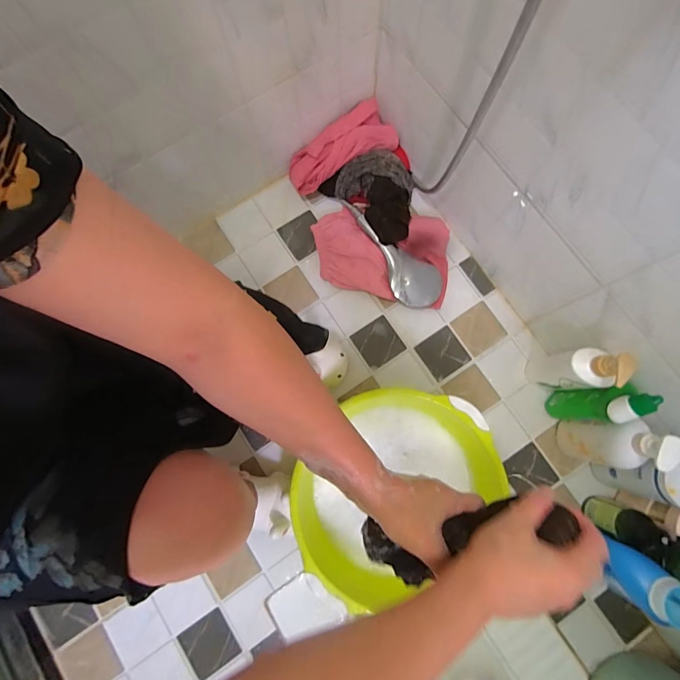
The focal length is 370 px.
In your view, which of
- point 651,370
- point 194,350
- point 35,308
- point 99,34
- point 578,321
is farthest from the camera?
point 578,321

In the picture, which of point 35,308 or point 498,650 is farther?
point 498,650

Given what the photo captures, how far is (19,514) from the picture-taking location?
1.002ft

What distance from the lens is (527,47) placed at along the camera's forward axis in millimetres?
440

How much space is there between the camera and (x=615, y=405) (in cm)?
59.1

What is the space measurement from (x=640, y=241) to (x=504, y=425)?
440mm

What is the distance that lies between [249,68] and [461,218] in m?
0.495

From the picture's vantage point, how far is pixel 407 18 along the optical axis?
0.618m

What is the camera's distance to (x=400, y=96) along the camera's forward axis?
2.540 ft

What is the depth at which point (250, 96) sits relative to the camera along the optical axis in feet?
2.139

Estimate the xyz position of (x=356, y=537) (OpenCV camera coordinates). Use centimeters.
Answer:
(3.4, 37.4, 70.5)

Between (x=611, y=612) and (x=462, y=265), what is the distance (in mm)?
763

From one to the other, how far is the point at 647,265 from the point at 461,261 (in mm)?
380

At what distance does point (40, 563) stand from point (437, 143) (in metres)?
0.869

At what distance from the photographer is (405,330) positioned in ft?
2.721

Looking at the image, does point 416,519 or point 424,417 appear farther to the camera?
point 424,417

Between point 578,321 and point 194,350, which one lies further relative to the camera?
point 578,321

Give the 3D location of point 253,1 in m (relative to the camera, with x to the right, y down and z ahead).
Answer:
(-0.125, -0.496, 0.542)

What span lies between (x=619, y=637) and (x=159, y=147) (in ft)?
4.071

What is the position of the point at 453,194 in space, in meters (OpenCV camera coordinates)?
(0.241, -0.307, 0.780)

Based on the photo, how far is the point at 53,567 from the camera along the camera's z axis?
29.3 cm

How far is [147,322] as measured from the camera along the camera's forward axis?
23.9cm

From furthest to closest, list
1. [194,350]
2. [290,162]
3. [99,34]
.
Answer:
[290,162] → [99,34] → [194,350]
